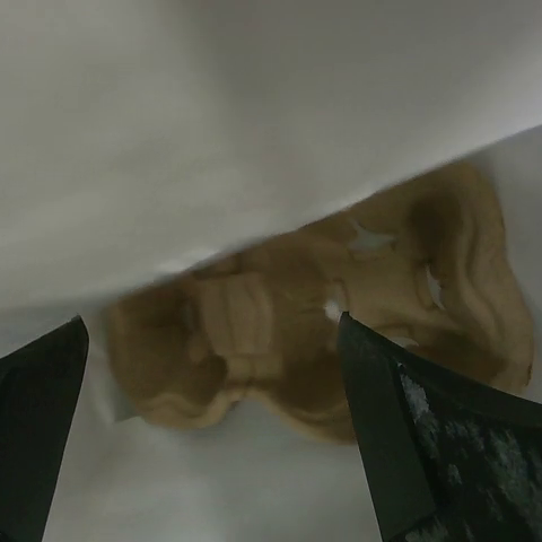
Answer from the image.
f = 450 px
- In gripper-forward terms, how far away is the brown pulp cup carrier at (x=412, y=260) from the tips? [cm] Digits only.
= 8.2
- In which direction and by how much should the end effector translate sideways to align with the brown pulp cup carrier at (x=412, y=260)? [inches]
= 4.3 to the right
